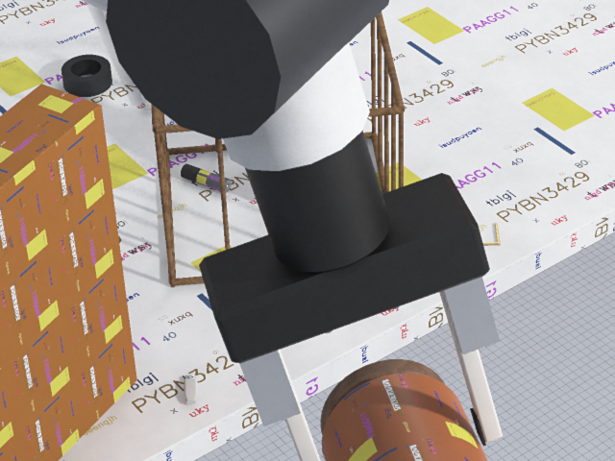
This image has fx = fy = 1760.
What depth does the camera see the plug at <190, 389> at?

146 centimetres

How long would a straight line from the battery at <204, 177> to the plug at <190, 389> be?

28 centimetres

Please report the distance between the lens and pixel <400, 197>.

85 centimetres

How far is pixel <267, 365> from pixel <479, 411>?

12 centimetres

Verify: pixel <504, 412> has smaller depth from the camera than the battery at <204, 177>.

No

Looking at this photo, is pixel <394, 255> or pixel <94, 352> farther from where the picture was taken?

Pixel <94, 352>

